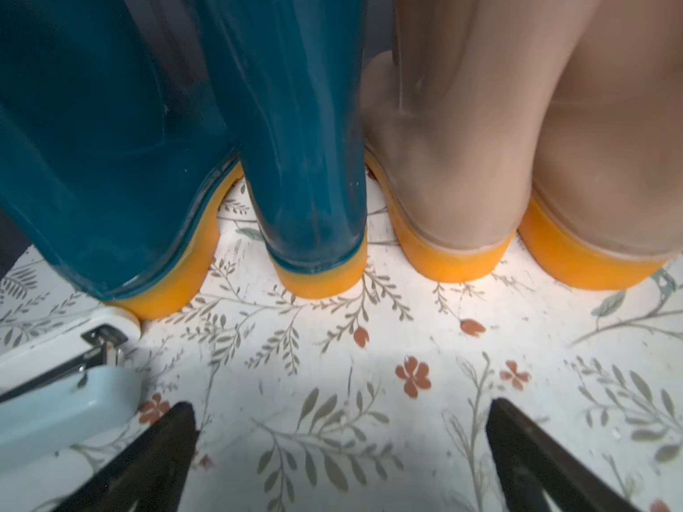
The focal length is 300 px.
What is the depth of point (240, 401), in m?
0.14
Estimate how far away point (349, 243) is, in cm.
14.6
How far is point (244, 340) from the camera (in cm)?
16.3
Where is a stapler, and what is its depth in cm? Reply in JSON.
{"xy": [50, 394], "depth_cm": 12.8}
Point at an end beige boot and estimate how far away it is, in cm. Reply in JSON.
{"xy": [456, 94], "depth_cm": 10.3}
